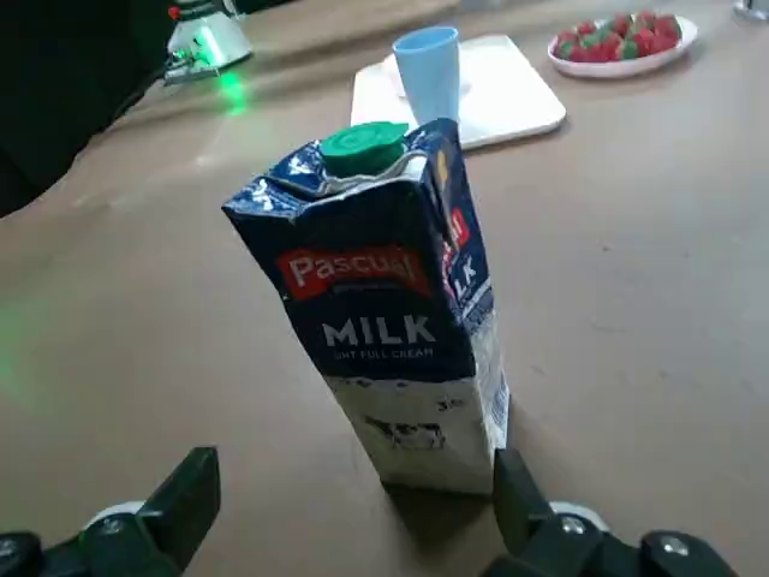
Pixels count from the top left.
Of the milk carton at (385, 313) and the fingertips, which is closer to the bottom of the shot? The fingertips are nearer the bottom of the shot than the milk carton at (385, 313).
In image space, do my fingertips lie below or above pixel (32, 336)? In the picture, the fingertips are below pixel (32, 336).
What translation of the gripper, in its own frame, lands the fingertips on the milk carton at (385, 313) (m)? Go 0.008 metres right, 0.044 metres up and 0.022 metres forward.
